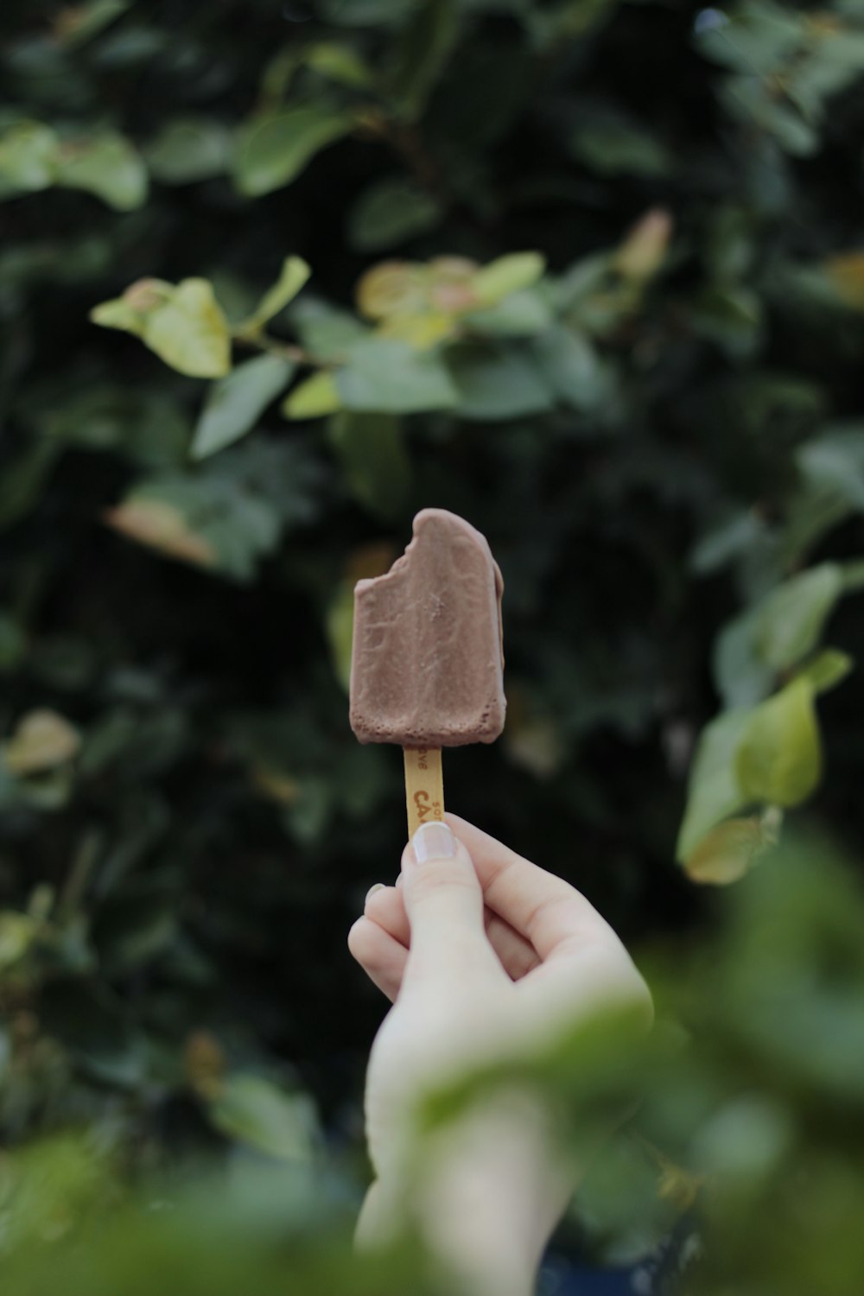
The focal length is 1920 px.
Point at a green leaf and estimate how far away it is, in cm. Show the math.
Location: (713, 780)
Edges: (685, 862), (734, 710)
Apparent size = sqrt((734 - 685)**2 + (862 - 710)**2) = 160 px
True size ~ 5.1 cm
Distance = focal length * true size / apparent size = 1920 * 5.1 / 160 = 61.2 cm
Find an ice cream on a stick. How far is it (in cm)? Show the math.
Location: (430, 653)
Edges: (412, 829), (443, 511)
Apparent size = sqrt((443 - 412)**2 + (829 - 511)**2) = 320 px
True size ~ 9.6 cm
Distance = focal length * true size / apparent size = 1920 * 9.6 / 320 = 57.6 cm
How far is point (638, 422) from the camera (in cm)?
80.7
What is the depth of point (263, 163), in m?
0.745
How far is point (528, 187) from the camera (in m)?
0.818
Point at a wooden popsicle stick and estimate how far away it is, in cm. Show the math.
Location: (424, 785)
Edges: (412, 836), (424, 746)
Apparent size = sqrt((424 - 412)**2 + (836 - 746)**2) = 91 px
True size ~ 2.7 cm
Distance = focal length * true size / apparent size = 1920 * 2.7 / 91 = 57.0 cm
